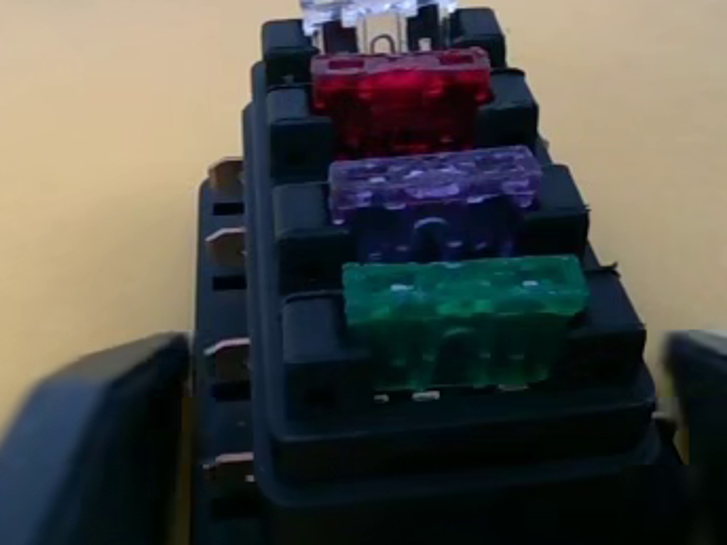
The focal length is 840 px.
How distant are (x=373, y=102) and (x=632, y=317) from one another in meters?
0.042

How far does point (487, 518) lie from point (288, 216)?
3.6 centimetres

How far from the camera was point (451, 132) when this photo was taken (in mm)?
104

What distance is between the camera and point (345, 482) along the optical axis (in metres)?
0.075

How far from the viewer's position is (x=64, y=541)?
0.059m

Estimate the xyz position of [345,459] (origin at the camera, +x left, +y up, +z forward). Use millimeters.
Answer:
(2, -17, 73)

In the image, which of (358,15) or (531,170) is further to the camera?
(358,15)

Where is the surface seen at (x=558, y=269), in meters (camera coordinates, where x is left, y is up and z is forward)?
(-0.018, 0.000, 0.078)

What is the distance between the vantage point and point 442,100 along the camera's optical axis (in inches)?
3.98

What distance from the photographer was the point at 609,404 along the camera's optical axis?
7.6 cm

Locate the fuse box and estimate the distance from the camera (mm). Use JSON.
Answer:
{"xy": [436, 508], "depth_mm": 75}

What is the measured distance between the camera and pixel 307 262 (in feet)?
0.277

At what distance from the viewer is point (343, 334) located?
0.243 feet

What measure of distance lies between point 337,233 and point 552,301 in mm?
23

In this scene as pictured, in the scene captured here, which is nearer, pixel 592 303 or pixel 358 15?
pixel 592 303

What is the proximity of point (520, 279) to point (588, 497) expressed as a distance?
0.021 meters

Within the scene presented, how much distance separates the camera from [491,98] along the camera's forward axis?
0.335 ft

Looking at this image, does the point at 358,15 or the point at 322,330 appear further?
the point at 358,15
